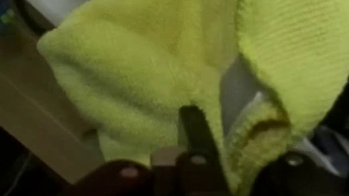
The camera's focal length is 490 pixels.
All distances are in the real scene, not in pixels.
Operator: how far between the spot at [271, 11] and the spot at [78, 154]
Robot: Somewhere around 102.8 cm.
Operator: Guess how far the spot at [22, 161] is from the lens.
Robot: 254.7 cm from the camera.
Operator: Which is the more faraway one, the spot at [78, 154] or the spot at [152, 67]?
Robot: The spot at [78, 154] is the farther one.
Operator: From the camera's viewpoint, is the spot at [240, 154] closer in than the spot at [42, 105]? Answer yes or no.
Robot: yes
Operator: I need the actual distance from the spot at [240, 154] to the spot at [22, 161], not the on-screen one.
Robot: Around 256.1 cm, point to point.
